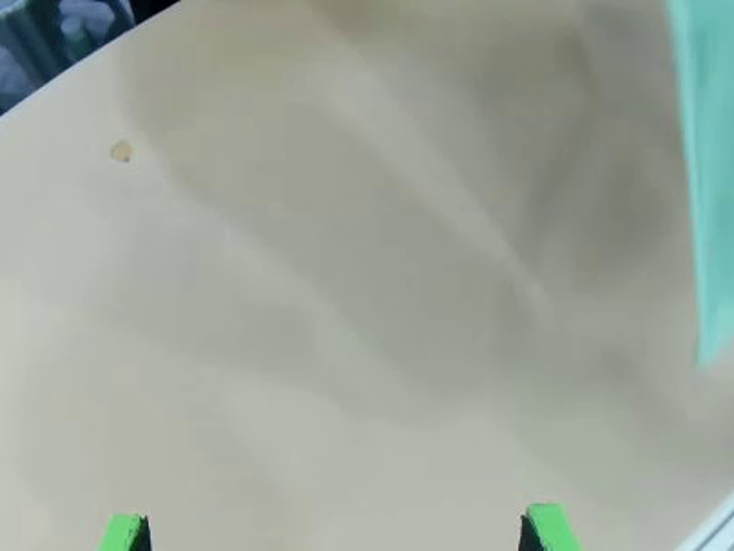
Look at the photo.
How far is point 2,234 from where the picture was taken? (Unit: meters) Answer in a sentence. Point 2,234 appears at a camera distance of 0.456 m.
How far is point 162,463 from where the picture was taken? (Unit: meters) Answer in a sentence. Point 162,463 appears at a camera distance of 0.420 m.
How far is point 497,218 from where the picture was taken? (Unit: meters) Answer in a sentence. Point 497,218 appears at a camera distance of 0.485 m.
